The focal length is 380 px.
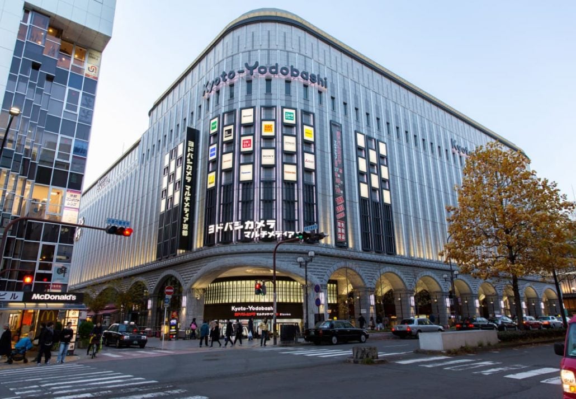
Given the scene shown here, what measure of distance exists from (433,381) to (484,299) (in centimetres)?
6296

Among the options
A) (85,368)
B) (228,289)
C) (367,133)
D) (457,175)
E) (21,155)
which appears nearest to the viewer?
(85,368)

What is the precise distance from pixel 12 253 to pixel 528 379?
35.2 m

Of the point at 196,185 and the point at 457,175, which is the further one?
the point at 457,175

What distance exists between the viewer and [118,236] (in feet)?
212

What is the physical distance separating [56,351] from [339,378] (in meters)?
20.7

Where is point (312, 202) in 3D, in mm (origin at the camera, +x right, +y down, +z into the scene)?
(2603, 299, 40469)

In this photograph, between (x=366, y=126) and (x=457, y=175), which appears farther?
(x=457, y=175)

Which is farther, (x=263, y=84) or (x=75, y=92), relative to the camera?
(x=263, y=84)

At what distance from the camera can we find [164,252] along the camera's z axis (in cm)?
4791

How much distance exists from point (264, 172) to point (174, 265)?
15.9 m

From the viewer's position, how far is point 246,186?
3975 cm

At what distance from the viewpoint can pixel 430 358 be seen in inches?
669

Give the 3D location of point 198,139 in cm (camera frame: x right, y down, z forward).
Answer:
(-1112, -748, 4684)

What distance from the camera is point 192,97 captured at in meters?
52.2

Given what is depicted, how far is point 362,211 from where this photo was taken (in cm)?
4519

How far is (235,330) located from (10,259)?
68.0 ft

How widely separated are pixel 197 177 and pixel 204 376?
35.0m

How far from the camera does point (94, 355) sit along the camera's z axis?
2123 centimetres

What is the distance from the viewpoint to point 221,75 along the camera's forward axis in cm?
4616

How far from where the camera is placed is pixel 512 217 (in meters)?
24.8

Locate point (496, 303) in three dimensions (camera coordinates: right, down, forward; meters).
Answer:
(33.50, 16.73, 60.81)

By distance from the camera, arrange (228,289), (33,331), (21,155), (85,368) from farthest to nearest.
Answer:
(228,289), (21,155), (33,331), (85,368)
